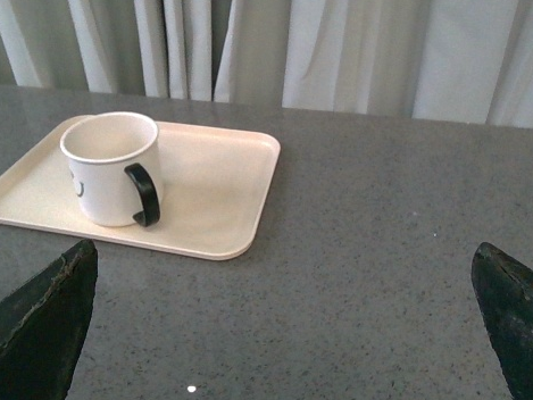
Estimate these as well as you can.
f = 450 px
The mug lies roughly 0.43 m from the fingertips.
